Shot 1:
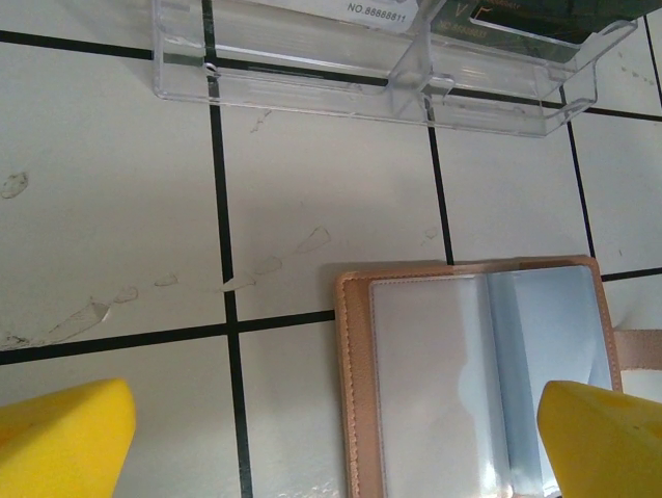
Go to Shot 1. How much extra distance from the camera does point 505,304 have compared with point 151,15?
Depth difference is 0.04 m.

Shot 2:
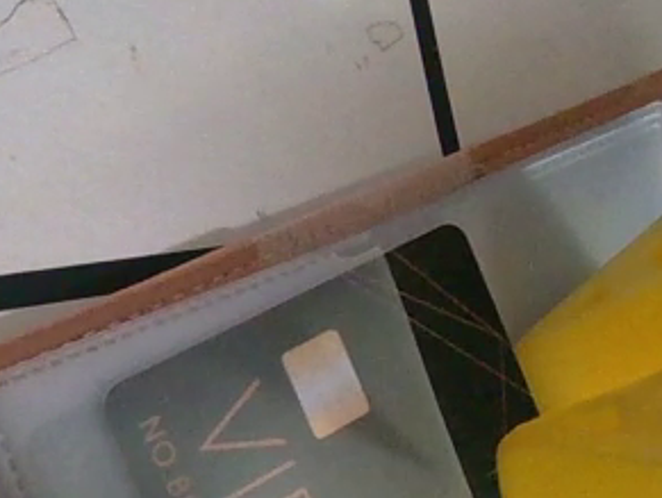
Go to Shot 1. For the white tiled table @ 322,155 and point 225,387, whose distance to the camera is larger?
That's the white tiled table @ 322,155.

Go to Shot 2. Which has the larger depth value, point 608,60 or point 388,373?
The more distant is point 608,60.

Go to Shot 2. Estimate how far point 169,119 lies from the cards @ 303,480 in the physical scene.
Straight line: 0.05 m.

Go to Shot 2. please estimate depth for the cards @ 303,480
About 0.10 m.

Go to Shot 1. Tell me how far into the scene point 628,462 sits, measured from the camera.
Somewhere near 0.07 m.

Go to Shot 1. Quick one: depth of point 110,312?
0.13 m.

